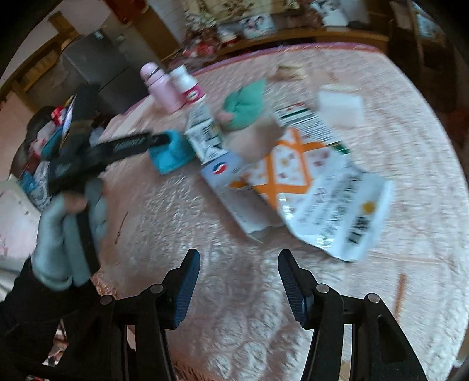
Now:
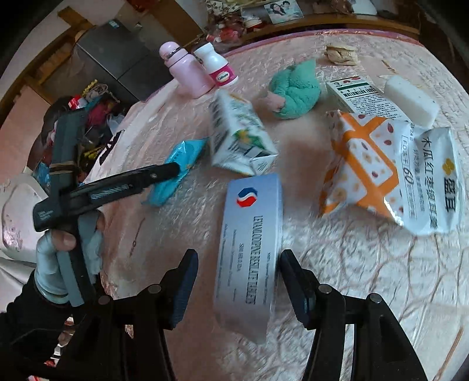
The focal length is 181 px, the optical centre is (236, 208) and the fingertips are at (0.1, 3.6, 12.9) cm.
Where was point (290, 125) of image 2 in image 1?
[237, 133]
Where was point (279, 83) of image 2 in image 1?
[230, 102]
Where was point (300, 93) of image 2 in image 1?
[246, 109]
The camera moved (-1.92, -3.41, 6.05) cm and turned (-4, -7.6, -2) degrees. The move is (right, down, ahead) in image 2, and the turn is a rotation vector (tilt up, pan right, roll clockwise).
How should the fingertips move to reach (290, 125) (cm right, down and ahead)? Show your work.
Match in image 1: (237, 133)
Lens distortion: too large to triangulate
Depth ≈ 17.7 cm
Right of the camera ≈ 5.9 cm
Down from the camera ≈ -9.1 cm
Offset = (right, down, depth) - fingertips = (5.9, -9.1, 17.7) - (0.1, 3.6, 12.9) = (5.8, -12.7, 4.8) cm
Between the fingers? no
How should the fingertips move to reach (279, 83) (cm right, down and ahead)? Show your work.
Match in image 1: (230, 102)
Lens distortion: too large to triangulate
Depth ≈ 15.2 cm
Right of the camera ≈ 4.6 cm
Down from the camera ≈ -13.0 cm
Offset = (right, down, depth) - fingertips = (4.6, -13.0, 15.2) - (0.1, 3.6, 12.9) = (4.5, -16.6, 2.3) cm
Between the fingers? no
